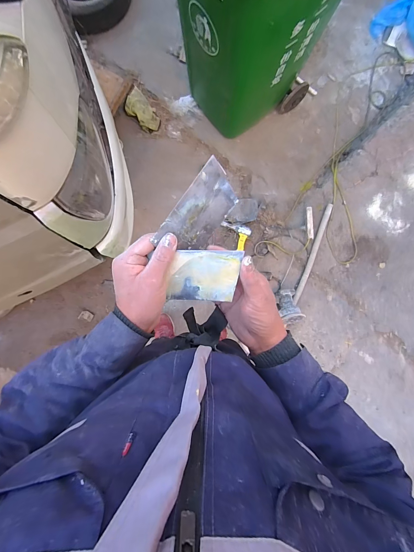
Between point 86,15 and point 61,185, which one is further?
point 86,15

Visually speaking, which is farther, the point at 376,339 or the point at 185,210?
the point at 376,339

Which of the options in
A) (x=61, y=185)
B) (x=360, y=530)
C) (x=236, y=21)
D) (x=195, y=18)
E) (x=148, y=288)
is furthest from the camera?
(x=195, y=18)

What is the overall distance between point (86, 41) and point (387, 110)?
6.076ft

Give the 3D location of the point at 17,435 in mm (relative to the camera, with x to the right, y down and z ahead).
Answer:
(-220, 185, 308)

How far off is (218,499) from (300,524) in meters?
0.06

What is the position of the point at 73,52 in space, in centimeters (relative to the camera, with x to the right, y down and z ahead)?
(-37.5, -62.8, 74.0)

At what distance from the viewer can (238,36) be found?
0.88 meters

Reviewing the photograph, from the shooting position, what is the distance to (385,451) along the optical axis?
35.5cm

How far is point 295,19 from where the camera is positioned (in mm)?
896

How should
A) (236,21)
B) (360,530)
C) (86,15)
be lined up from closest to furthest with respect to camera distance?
(360,530), (236,21), (86,15)

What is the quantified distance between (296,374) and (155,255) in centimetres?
25.8

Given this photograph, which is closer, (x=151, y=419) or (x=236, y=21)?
(x=151, y=419)

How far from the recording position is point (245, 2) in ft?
2.50

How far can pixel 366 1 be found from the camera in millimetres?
1632

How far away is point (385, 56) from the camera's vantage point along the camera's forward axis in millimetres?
1672

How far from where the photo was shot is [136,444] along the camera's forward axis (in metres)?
0.22

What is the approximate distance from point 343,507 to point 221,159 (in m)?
1.57

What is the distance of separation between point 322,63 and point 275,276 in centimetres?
133.5

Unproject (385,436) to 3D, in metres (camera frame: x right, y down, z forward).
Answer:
(0.985, 0.886, 1.478)

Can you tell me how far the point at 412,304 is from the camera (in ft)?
4.82

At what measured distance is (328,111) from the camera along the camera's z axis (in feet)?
5.29

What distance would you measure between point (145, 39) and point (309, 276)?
175.0 cm
